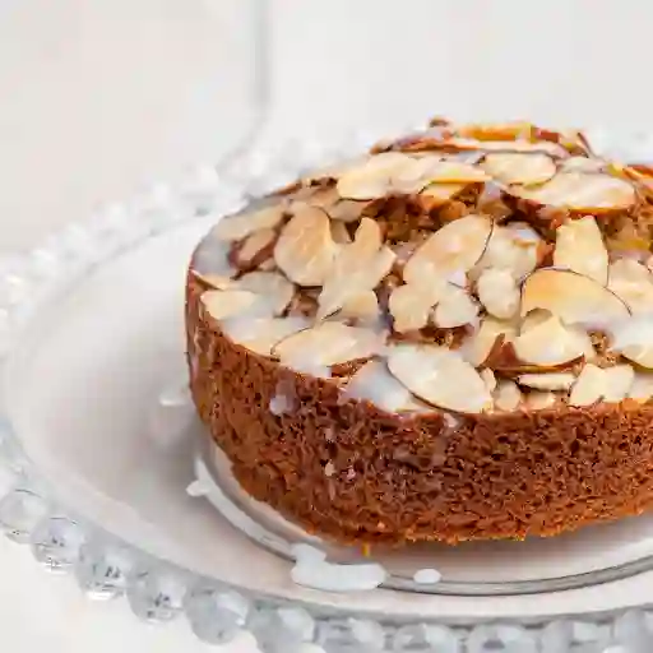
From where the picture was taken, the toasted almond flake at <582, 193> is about 35 cm away.
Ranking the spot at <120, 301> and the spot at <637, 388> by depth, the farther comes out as the spot at <120, 301>.
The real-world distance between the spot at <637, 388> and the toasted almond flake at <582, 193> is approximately 4 cm.
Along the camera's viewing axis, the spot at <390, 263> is 34 cm out.
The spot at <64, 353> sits 38 cm from the camera.
